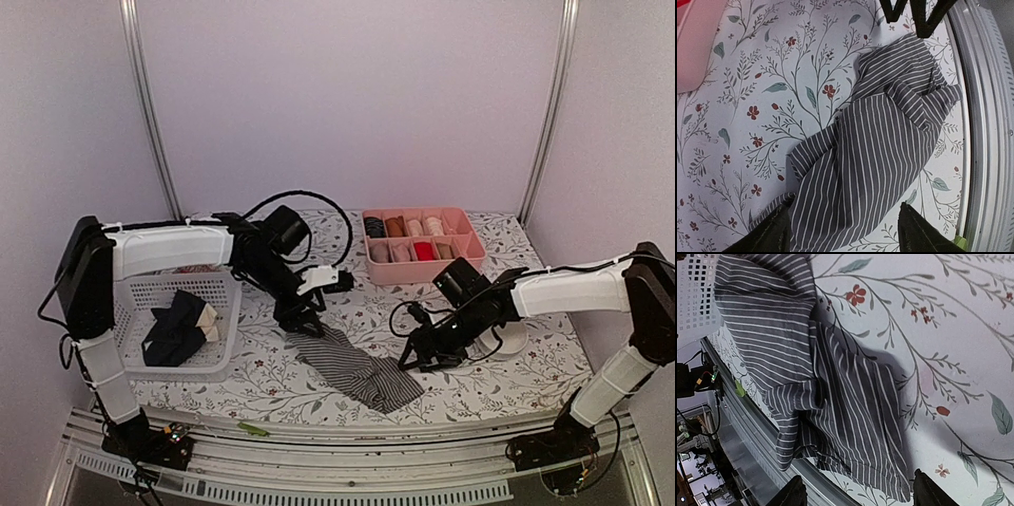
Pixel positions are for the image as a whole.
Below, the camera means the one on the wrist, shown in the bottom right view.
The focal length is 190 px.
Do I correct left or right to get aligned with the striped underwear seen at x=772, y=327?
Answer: Left.
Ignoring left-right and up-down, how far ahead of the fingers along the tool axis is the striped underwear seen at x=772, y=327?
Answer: 3 in.
